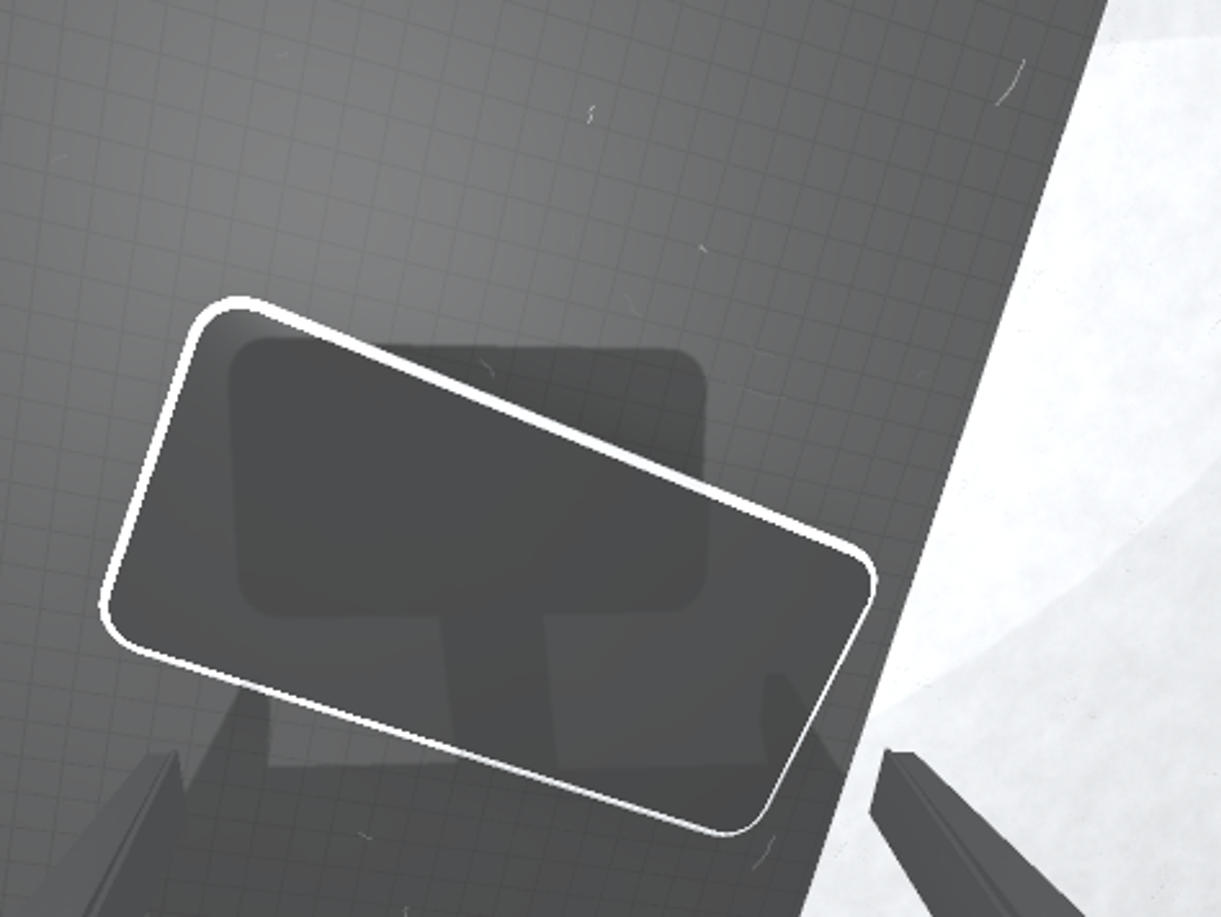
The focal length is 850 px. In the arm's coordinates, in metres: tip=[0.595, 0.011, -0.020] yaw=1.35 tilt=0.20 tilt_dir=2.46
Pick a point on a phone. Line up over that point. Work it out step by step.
Phone: at (475, 575)
Spot straight below the gripper: (484, 629)
Gap right in the image: about -0.002 m
Gap up in the image: about 0.011 m
Image right, in the arm's axes = (cos(yaw), sin(yaw)) = (cos(1.35), sin(1.35)) = (0.219, 0.976)
Image up, in the arm's axes = (-sin(yaw), cos(yaw)) = (-0.976, 0.219)
Move = gap right * image right + gap up * image up = -0.002 * (0.219, 0.976) + 0.011 * (-0.976, 0.219) = (-0.011, 0.000) m
Target = tip + move = (0.595, 0.011) + (-0.011, 0.000) = (0.584, 0.011) m
Length of the move = sqrt((-0.011)^2 + 0.000^2) = 0.011 m
Lined up already (within 0.02 m)? 0.011 < 0.02, so yes
